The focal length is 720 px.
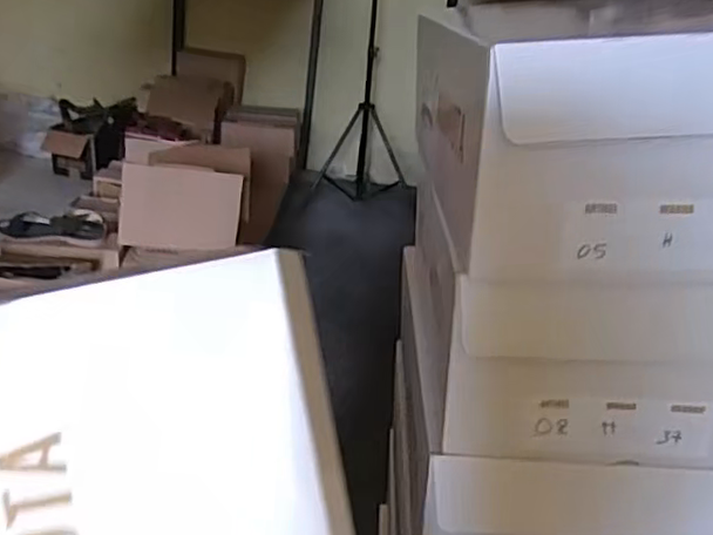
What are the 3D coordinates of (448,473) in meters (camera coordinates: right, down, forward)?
(0.043, 0.095, 0.336)

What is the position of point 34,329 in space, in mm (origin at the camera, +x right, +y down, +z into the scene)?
(-93, 18, 207)

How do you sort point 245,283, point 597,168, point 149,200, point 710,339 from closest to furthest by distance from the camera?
1. point 245,283
2. point 597,168
3. point 710,339
4. point 149,200

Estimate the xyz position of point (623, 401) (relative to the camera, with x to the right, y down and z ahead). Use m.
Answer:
(0.117, 0.059, 0.321)

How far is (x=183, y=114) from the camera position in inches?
100.52

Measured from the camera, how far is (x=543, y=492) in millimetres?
338

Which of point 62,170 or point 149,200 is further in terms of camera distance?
point 62,170

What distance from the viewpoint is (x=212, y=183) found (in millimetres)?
1586

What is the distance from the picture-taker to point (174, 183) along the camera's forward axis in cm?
158.8

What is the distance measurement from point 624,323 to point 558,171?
7.6cm

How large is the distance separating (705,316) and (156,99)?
8.345 feet

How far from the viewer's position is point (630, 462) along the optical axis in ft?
1.10

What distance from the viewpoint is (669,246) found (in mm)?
289

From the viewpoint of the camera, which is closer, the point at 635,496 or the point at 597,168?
the point at 597,168

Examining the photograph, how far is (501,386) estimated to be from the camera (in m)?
0.33

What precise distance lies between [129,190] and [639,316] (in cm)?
144.6

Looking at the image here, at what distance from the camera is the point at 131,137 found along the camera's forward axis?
235.3cm

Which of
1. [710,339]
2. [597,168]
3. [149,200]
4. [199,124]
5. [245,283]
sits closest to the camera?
[245,283]

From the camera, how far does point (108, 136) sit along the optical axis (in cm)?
261.8

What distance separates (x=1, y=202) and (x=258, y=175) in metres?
0.86

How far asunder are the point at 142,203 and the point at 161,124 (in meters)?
0.84

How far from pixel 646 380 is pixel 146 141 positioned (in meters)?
2.19

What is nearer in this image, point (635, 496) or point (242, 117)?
point (635, 496)
